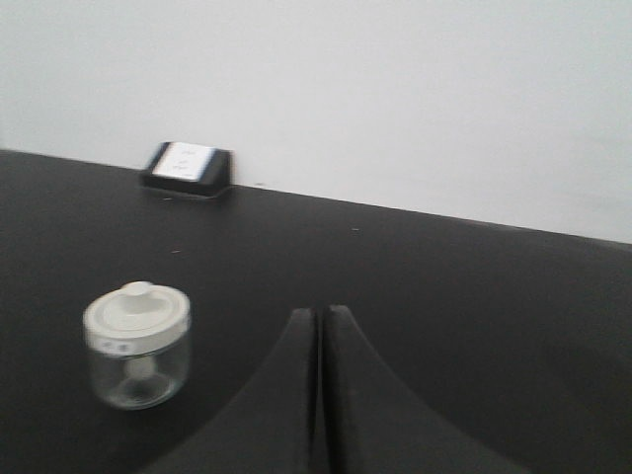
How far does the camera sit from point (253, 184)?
38.14 inches

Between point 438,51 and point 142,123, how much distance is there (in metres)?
0.589

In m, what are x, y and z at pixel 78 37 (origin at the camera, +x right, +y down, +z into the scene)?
(-0.464, -0.361, 0.963)

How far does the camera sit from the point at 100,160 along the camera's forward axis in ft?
3.456

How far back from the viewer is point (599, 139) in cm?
77.4

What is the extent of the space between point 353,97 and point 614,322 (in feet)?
1.700

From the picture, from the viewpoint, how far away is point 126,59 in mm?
951

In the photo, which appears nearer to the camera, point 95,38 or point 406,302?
point 406,302

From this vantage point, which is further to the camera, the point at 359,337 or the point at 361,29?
the point at 361,29

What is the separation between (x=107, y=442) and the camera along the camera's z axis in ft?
1.273

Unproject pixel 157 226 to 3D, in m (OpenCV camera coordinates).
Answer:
(-0.249, 0.009, 0.770)

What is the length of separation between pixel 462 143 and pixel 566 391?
1.518 ft

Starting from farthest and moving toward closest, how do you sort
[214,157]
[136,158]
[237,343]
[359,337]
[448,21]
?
[136,158], [214,157], [448,21], [237,343], [359,337]

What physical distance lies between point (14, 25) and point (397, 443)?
119.6 cm

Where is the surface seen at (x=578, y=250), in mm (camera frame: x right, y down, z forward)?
(416, 46, 781)

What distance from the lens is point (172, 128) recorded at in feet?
3.205

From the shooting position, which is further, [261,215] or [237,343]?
[261,215]

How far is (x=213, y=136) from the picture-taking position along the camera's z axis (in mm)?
958

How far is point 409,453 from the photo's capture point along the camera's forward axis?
0.063 meters

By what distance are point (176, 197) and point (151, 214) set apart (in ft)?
0.278

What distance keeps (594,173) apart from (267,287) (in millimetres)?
565

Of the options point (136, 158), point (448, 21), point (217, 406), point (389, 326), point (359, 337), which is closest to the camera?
point (359, 337)

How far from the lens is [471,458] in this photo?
0.064m
